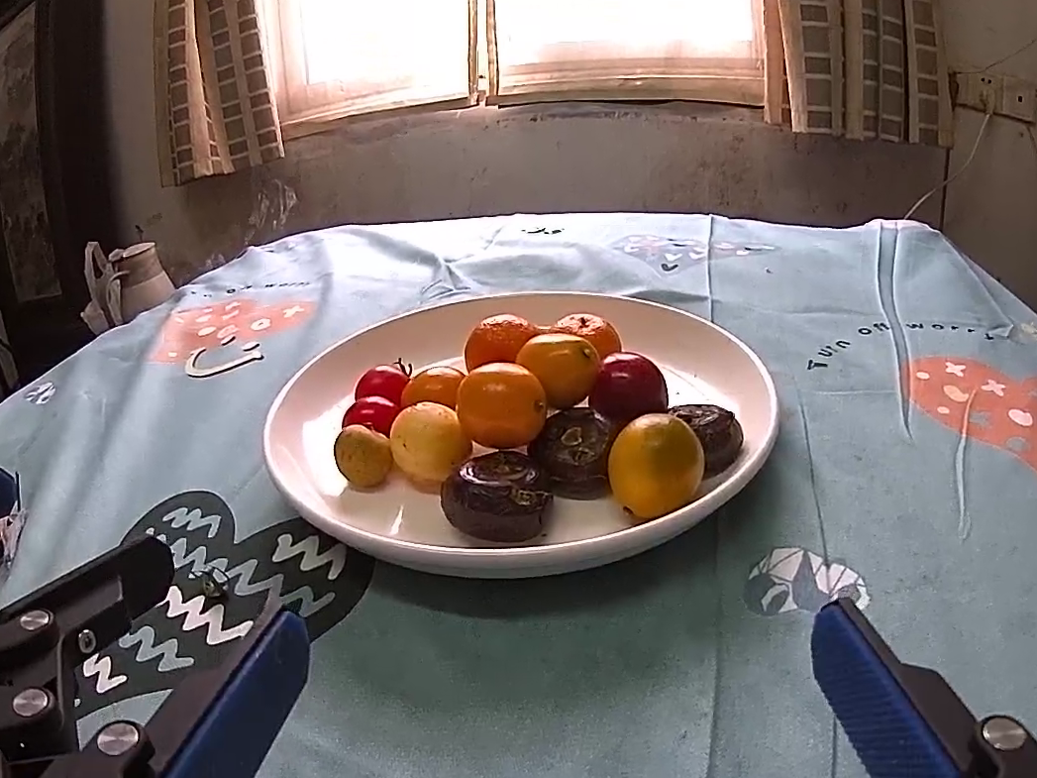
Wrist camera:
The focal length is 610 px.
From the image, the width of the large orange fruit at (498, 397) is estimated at 0.040 m.
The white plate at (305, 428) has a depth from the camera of 0.304 m.
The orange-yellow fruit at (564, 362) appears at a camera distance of 0.275 m.
